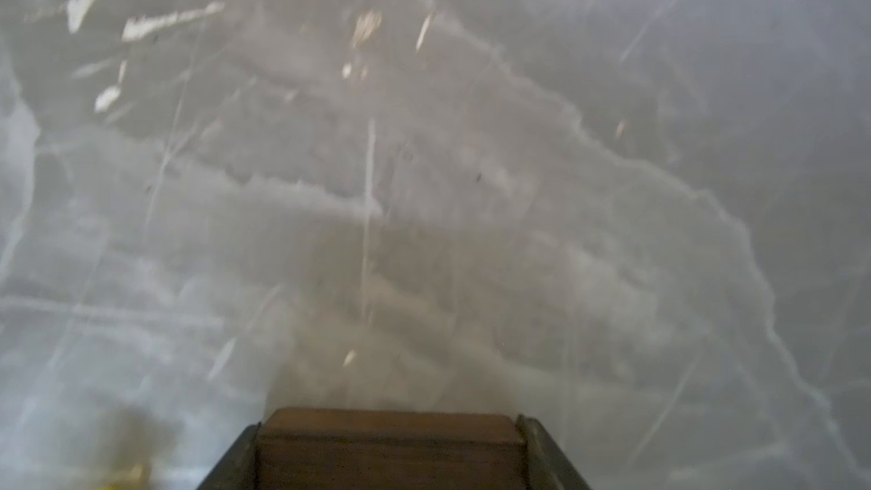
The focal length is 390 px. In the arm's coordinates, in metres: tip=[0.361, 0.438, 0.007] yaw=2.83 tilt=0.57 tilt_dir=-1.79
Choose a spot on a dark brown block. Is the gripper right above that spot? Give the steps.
Dark brown block: at (390, 485)
Where the gripper would land: (384, 444)
Offset right in the picture ≈ 0.002 m
Offset up in the picture ≈ 0.001 m
Picture right, in the arm's axes = (cos(yaw), sin(yaw)) = (cos(2.83), sin(2.83)) = (-0.952, 0.307)
Picture up, in the arm's axes = (-sin(yaw), cos(yaw)) = (-0.307, -0.952)
Move = offset right × picture right + offset up × picture up = 0.002 × (-0.952, 0.307) + 0.001 × (-0.307, -0.952) = (-0.002, 0.000) m
New position = tip + move = (0.361, 0.438) + (-0.002, 0.000) = (0.359, 0.438) m
Distance to move = √((-0.002)² + 0.000²) = 0.002 m
Lined up (within 0.02 m)? 0.002 < 0.02, so yes
